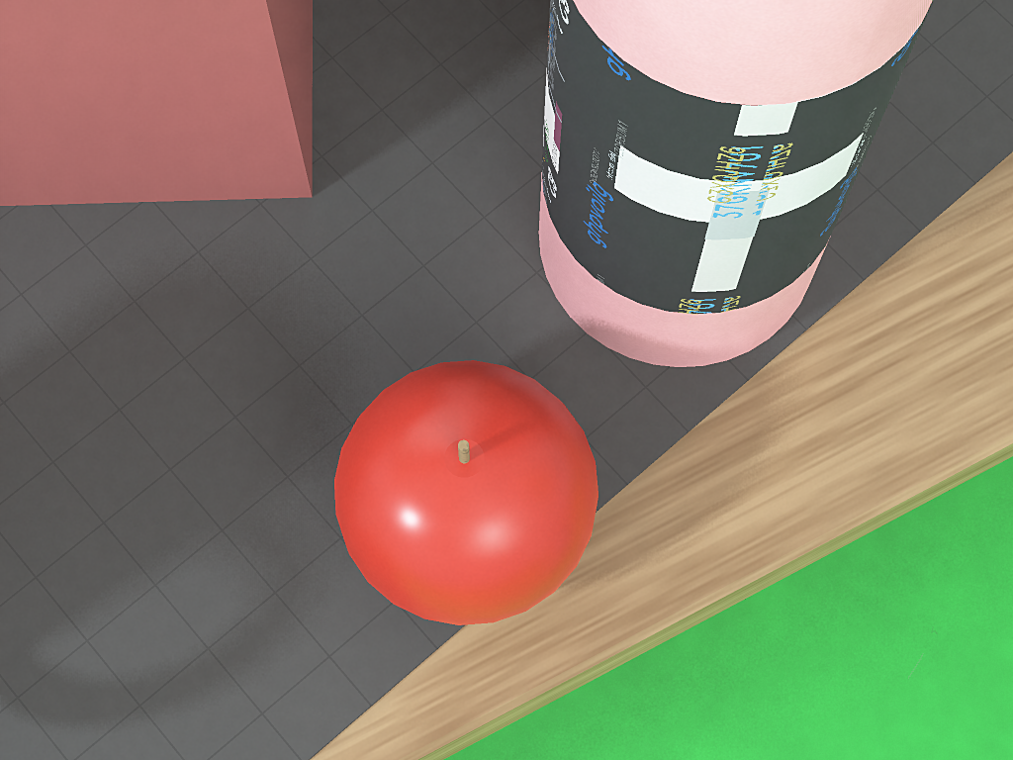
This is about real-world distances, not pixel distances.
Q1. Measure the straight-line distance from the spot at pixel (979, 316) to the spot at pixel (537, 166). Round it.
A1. 13 centimetres

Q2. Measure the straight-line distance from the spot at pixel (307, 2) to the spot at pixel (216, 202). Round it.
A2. 6 centimetres

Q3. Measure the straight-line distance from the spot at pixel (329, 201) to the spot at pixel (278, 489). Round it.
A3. 8 centimetres

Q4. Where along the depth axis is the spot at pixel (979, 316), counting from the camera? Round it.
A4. 49 centimetres

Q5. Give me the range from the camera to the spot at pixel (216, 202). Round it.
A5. 50 centimetres

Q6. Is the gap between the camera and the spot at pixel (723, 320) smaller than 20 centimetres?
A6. no

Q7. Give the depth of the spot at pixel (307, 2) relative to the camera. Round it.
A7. 50 centimetres

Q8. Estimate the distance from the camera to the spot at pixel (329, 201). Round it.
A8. 50 centimetres

